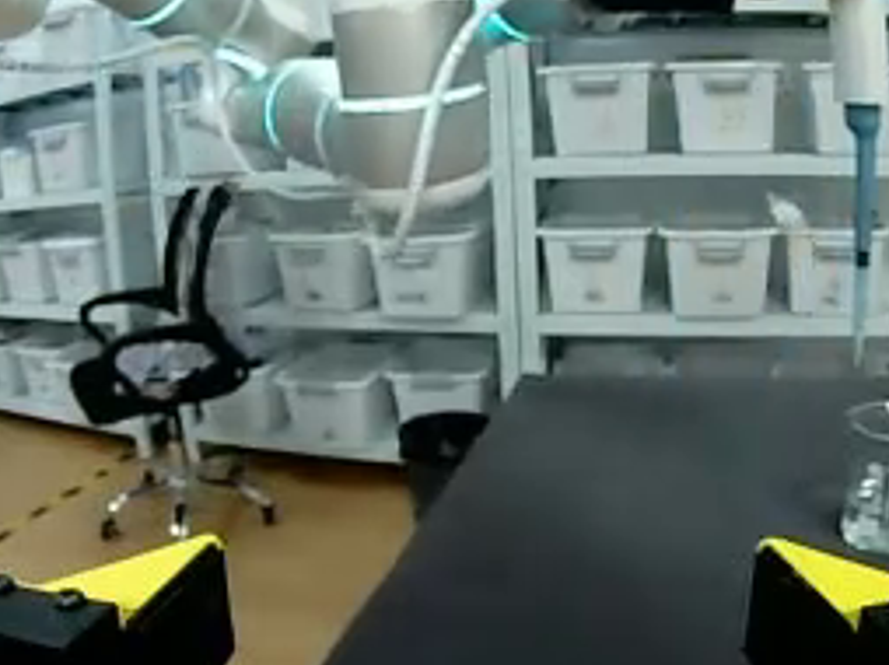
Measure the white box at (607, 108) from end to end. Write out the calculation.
Actual span ≈ 25.9 cm
Edge pixels: (547, 108), (649, 108)
Apparent span = 649 - 547 = 102 px
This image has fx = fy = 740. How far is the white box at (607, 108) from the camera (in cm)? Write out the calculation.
Distance = focal length * actual span / apparent span = 740 * 25.9 / 102 = 187.9 cm
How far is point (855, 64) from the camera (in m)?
0.34
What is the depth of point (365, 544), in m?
1.85
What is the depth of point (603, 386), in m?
0.76
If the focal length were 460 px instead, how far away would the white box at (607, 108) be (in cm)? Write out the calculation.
Distance = focal length * actual span / apparent span = 460 * 25.9 / 102 = 116.8 cm
